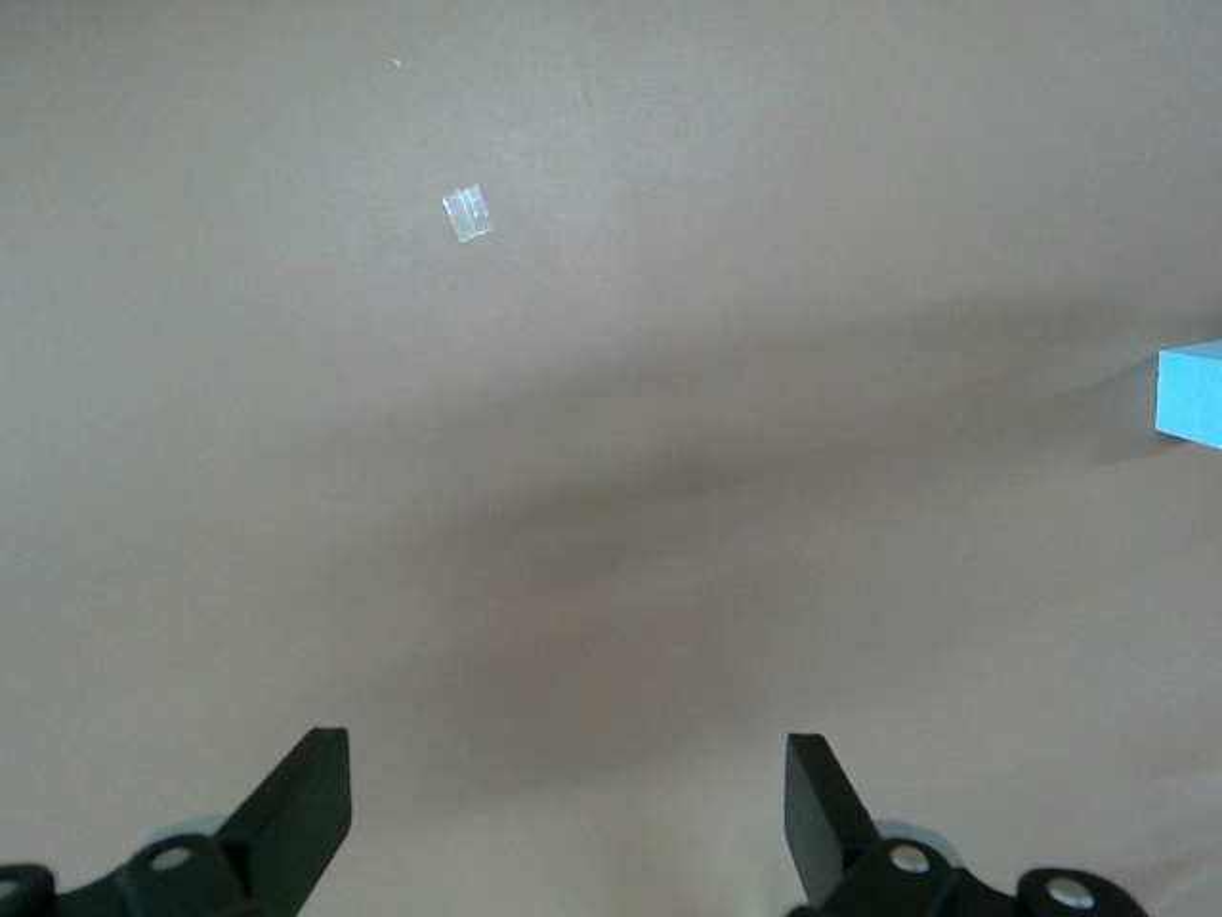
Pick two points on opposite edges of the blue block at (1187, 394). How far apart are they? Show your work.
Actual span ~ 6.7 cm
Edge pixels: (1187, 346), (1187, 440)
Span in pixels = 440 - 346 = 94 px
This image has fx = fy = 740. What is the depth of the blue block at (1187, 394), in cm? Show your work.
Depth = focal length * actual span / span in pixels = 740 * 6.7 / 94 = 52.7 cm
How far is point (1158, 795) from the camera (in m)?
0.64
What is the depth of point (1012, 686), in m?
0.60
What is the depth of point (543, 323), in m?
0.49
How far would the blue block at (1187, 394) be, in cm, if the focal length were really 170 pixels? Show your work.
Depth = focal length * actual span / span in pixels = 170 * 6.7 / 94 = 12.1 cm
